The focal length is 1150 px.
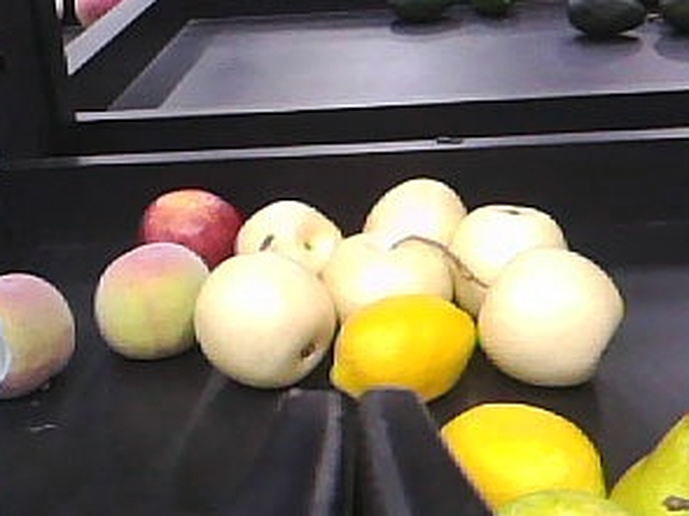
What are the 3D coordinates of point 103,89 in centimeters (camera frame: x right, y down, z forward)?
(-26.0, -18.1, 123.7)

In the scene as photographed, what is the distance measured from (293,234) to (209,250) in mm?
73

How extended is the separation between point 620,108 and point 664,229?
13.6 centimetres

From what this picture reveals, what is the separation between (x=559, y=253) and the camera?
0.681 m

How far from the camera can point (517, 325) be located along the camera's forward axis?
65.3 cm

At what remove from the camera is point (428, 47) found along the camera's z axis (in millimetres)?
1414

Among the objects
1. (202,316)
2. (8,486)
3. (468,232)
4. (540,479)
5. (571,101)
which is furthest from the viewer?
(571,101)

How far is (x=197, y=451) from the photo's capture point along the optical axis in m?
0.653

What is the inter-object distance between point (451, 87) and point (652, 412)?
25.85 inches

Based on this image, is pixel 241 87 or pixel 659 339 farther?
pixel 241 87

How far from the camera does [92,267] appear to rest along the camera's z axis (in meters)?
0.896

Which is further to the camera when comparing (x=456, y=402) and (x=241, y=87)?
(x=241, y=87)

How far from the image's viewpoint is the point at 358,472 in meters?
0.103

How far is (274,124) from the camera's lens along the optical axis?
987 millimetres

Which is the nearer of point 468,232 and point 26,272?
point 468,232

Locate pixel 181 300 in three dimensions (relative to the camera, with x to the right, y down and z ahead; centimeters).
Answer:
(-10.4, 2.7, 73.4)

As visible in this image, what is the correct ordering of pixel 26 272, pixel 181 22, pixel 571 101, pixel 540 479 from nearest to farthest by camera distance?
1. pixel 540 479
2. pixel 26 272
3. pixel 571 101
4. pixel 181 22

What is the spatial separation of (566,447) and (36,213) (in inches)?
21.58

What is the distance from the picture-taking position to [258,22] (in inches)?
63.68

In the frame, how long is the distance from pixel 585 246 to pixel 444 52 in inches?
23.17

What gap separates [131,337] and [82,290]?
144mm

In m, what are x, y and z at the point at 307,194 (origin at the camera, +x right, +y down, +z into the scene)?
(-0.030, -0.049, 0.902)

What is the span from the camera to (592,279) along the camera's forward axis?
0.659 metres
